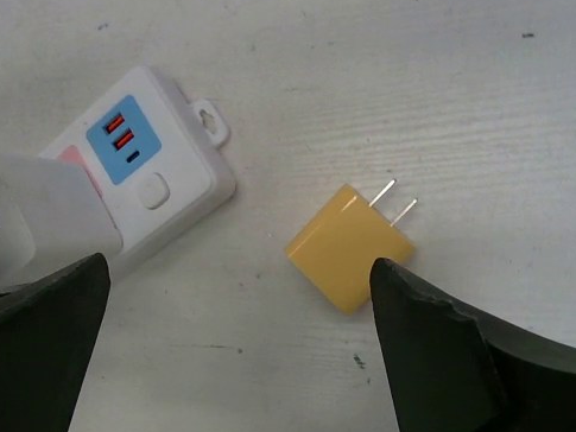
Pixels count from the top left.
I need the actual distance from the surface at (266,129) to the yellow plug at (352,249), not the on-screen one. (Unit: meters) No need to be exact. Answer: ~0.08 m
I need the actual distance from the surface at (189,67) to the surface at (29,180), not the on-screen one. (Unit: meters) No need to be exact. Answer: ~0.11 m
I need the actual distance from the surface at (24,61) to the surface at (273,255), not the on-screen one. (Unit: meters) No need to be exact. Answer: ~0.20 m
